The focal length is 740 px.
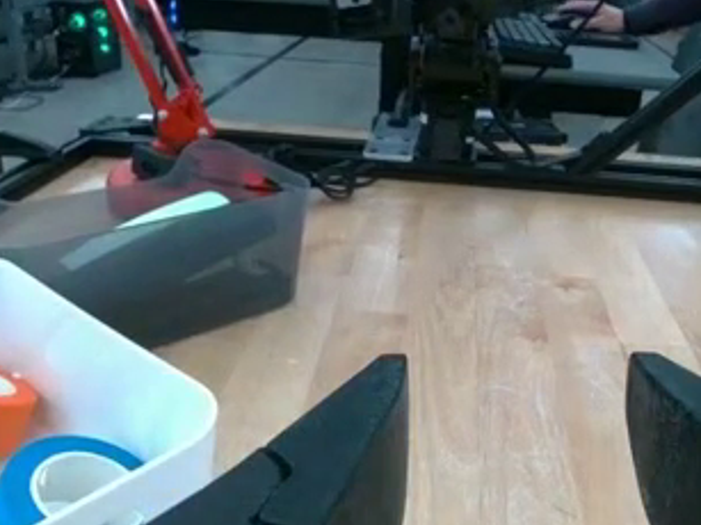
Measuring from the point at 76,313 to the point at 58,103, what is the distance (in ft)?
14.870

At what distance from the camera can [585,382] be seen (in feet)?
1.392

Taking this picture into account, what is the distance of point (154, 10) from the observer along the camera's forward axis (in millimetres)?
640

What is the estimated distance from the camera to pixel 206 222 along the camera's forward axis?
0.437m

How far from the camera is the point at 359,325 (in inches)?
19.05

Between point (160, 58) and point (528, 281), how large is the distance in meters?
0.368

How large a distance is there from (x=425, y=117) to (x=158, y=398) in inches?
20.64

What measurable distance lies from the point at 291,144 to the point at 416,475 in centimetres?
50.5

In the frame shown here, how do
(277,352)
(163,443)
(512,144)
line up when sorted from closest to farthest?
(163,443), (277,352), (512,144)

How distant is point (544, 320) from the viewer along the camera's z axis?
0.491 meters

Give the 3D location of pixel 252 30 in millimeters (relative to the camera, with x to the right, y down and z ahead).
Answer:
(-139, -336, 1093)

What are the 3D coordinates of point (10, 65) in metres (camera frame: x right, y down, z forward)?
(-2.071, -1.217, 4.806)

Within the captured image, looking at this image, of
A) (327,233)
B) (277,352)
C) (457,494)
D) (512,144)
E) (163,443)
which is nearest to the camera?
(163,443)

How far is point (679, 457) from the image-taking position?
83mm

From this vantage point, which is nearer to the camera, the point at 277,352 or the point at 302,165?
the point at 277,352

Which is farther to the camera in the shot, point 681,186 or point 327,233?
point 681,186

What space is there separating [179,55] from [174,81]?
2.5 cm

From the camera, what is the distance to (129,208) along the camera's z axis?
54.8cm

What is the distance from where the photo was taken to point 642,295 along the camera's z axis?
524 millimetres

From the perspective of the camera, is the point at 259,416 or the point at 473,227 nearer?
the point at 259,416

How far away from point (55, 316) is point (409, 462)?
0.572ft

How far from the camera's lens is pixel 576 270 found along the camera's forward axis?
564 millimetres

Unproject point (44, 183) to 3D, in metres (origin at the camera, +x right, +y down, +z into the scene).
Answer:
(-0.274, -0.072, 0.708)
